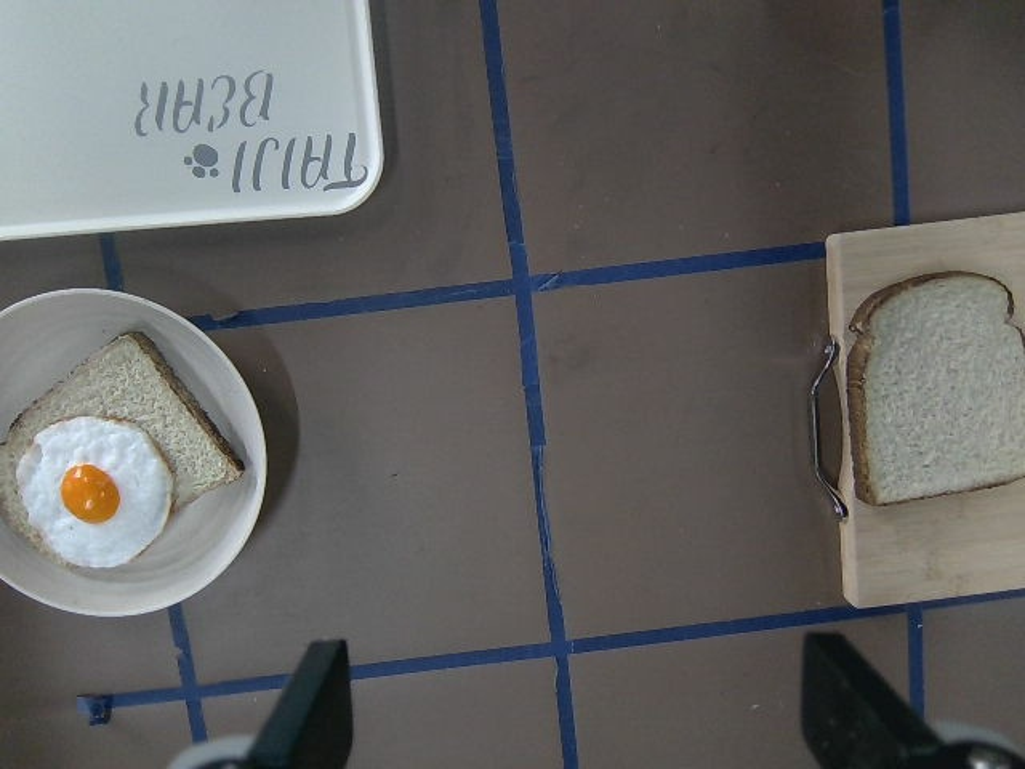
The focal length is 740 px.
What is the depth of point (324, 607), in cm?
48.0
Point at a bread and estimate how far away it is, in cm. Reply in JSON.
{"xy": [937, 353], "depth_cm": 44.2}
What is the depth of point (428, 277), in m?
0.452
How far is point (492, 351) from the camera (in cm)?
46.0
